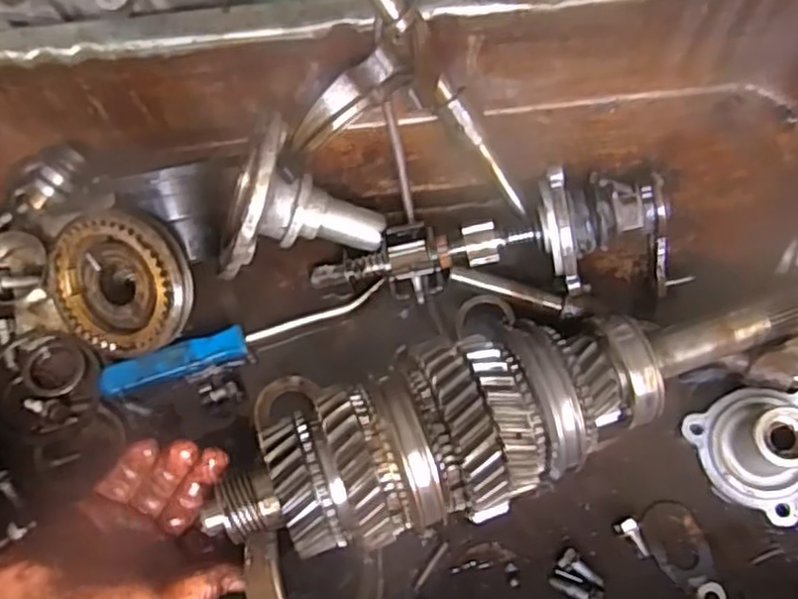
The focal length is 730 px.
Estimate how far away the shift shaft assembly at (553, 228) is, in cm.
48.4
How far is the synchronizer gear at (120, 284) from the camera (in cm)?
46.8
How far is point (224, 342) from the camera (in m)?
0.470
